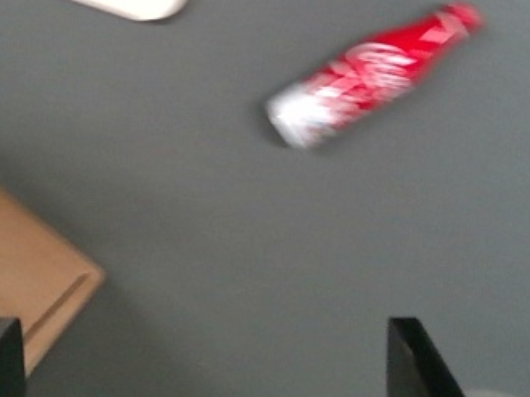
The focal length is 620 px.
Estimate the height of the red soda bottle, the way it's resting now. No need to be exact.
5 cm
